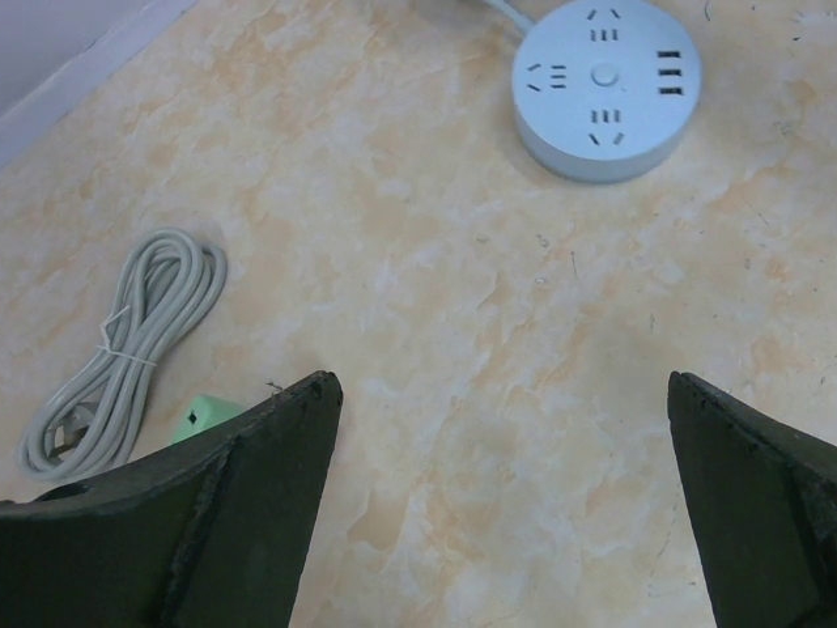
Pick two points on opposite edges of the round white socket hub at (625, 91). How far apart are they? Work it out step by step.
Real size ~ 10.8 cm
Endpoints: (513, 91), (699, 91)
Size in pixels = 699 - 513 = 186 px
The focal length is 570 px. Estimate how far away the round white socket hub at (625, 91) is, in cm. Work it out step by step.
Distance = focal length * real size / size in pixels = 570 * 10.8 / 186 = 33.1 cm
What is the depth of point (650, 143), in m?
0.316
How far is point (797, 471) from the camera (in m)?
0.085
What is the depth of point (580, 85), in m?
0.333
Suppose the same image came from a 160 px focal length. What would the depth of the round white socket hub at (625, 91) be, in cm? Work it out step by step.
Distance = focal length * real size / size in pixels = 160 * 10.8 / 186 = 9.3 cm
